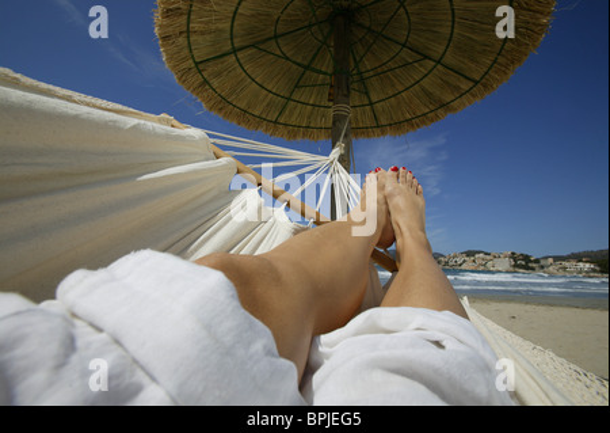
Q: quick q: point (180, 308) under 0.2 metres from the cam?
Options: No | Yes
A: No
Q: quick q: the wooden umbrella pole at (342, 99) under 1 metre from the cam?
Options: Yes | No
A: No
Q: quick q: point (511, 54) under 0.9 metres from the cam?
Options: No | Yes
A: No
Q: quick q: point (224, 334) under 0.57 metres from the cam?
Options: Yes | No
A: Yes
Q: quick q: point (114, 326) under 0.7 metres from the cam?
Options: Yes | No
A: Yes
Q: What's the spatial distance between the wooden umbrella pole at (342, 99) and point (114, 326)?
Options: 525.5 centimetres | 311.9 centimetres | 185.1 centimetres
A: 185.1 centimetres
